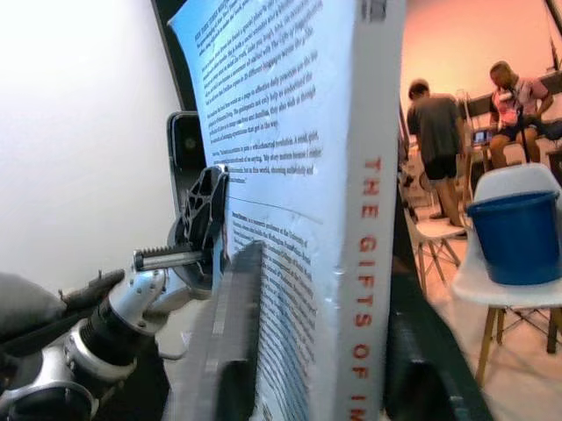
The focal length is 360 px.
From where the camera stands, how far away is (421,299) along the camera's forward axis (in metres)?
0.070

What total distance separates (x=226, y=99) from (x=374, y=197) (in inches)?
3.98

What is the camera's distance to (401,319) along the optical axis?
65 mm

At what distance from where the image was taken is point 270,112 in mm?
103

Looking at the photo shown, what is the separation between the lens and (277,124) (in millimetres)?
100

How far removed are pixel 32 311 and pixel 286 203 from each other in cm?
97.7

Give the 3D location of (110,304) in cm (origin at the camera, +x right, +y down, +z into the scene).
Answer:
(-14.4, 8.5, 30.2)

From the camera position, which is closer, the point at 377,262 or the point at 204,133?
the point at 377,262

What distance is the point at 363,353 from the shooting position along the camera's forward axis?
0.220 ft

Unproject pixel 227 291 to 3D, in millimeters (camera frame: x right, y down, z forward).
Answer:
(-11, 19, 77)

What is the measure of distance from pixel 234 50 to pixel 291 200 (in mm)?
67

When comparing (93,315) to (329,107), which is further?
(93,315)

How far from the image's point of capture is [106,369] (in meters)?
0.311

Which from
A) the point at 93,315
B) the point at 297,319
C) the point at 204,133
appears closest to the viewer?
the point at 297,319

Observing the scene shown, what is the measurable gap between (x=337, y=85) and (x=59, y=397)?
0.347m

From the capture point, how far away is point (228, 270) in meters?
0.085

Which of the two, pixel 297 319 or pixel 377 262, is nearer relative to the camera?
pixel 377 262

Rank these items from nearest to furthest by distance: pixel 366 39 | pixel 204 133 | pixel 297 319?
pixel 366 39 → pixel 297 319 → pixel 204 133

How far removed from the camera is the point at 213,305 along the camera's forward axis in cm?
7.3

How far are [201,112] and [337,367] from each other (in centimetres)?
14.9

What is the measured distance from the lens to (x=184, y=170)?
0.254m

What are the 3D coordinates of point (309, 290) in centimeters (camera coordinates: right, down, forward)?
(0.7, 2.0, 8.2)
